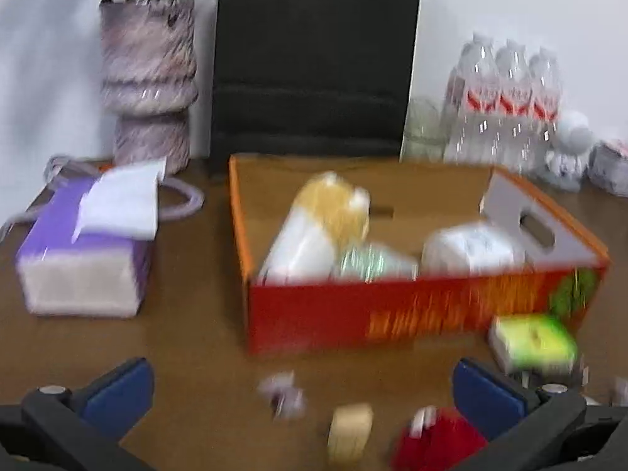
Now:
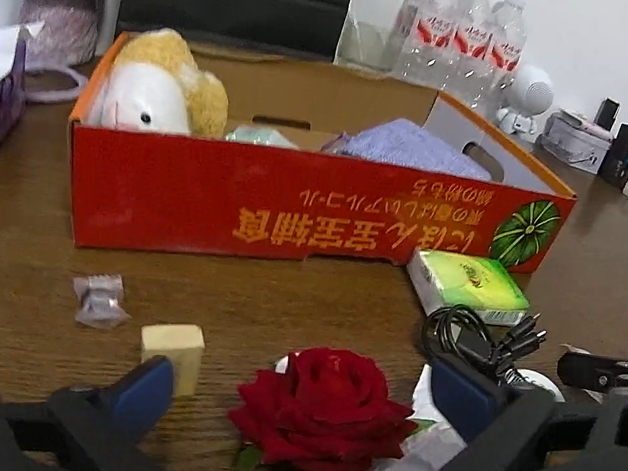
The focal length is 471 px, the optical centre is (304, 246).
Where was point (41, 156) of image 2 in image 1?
[188, 277]
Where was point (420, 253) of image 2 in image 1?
[497, 320]
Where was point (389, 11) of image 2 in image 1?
[440, 83]
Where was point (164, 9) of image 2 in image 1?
[250, 120]
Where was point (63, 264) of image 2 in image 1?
[242, 372]
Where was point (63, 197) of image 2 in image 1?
[223, 315]
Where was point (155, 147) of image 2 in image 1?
[310, 293]
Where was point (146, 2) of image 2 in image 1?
[233, 116]
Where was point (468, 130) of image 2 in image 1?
[521, 201]
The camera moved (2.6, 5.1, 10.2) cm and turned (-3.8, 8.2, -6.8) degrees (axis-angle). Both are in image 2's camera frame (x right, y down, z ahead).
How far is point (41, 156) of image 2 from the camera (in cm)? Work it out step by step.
Same point in image 1: (188, 277)
Lens distortion: too large to triangulate
Depth ≈ 30.2 cm
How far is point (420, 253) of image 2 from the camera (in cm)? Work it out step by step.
Same point in image 1: (497, 320)
Lens distortion: too large to triangulate
Depth ≈ 28.0 cm
